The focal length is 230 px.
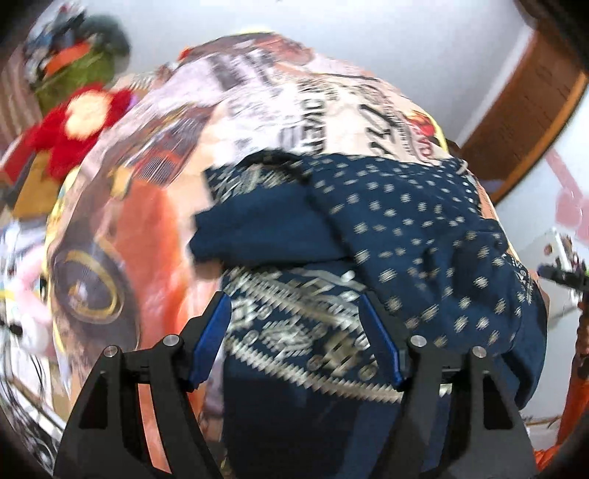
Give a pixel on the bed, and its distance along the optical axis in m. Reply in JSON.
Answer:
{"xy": [122, 220], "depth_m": 0.200}

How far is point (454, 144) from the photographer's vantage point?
1878 millimetres

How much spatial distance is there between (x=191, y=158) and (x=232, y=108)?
0.14 meters

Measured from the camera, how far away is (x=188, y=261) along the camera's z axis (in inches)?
9.71

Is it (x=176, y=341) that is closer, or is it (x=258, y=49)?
(x=176, y=341)

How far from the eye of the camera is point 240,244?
21.5 cm

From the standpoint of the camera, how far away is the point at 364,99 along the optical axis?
385 mm

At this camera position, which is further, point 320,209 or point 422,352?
point 320,209

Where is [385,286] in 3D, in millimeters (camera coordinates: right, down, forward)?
(76, 41, 179)

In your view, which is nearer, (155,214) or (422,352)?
(422,352)

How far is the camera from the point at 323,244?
0.22 meters

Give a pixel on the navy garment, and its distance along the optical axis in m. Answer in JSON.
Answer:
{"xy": [423, 235], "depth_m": 0.226}

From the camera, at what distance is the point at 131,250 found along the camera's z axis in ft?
0.66

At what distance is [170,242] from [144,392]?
0.18 metres

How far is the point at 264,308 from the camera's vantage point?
21.5 cm

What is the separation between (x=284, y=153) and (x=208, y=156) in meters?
0.13

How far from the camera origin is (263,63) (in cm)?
49.0

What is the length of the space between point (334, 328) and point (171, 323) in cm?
17.3

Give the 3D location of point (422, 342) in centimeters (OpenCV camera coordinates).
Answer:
(4.6, 3.8, 6.7)

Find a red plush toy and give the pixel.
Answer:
(74, 125)
